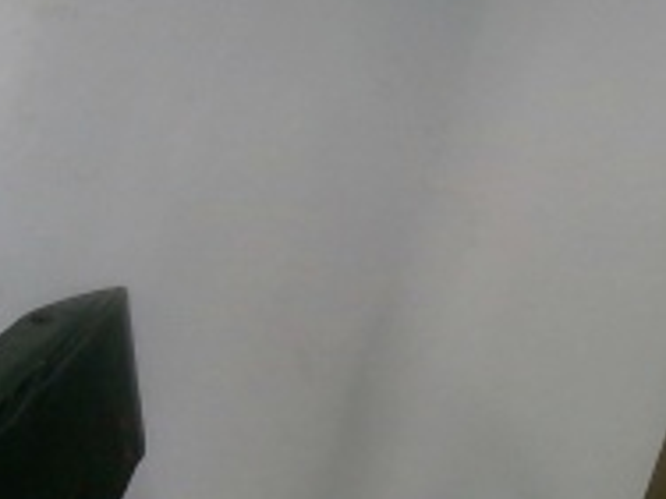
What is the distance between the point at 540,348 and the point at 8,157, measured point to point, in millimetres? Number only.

175

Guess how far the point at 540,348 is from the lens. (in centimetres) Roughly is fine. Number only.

24

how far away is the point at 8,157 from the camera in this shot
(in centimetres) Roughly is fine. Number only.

24

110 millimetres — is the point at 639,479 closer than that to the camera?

No.

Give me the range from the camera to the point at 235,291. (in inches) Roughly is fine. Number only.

9

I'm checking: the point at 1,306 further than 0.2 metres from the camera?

Yes.

